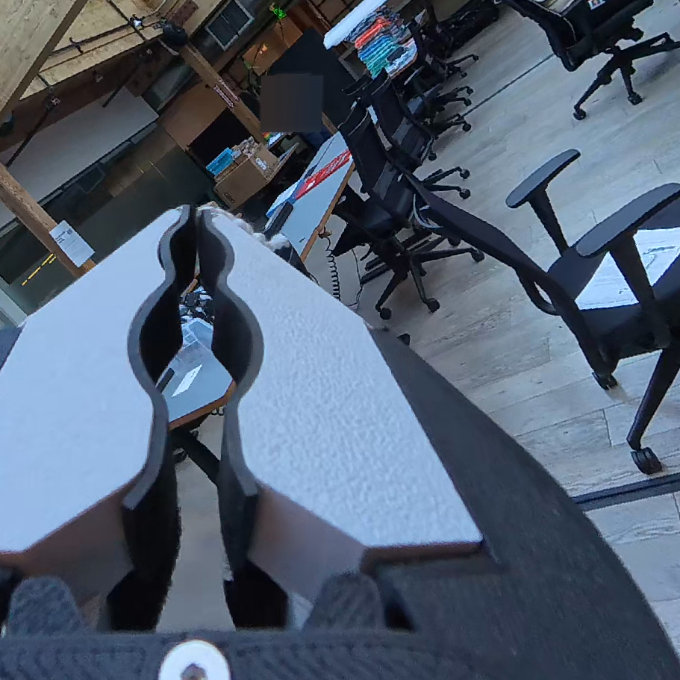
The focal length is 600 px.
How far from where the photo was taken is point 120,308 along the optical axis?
0.094 m

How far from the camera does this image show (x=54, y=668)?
5.1 cm

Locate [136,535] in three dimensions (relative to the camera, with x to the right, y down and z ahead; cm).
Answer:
(-2.5, 2.3, 7.1)

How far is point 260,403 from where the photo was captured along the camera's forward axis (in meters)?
0.084

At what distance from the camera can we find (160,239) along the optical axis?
0.112m

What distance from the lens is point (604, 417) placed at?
7.213ft

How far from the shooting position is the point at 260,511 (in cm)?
7.3

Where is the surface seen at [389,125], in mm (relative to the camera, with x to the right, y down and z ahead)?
(272, -1502, 4137)

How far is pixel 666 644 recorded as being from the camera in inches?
2.72

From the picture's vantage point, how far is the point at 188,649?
55 mm

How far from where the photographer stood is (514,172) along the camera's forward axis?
4.175m

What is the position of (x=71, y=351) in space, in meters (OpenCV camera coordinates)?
(-0.041, 0.002, 0.085)
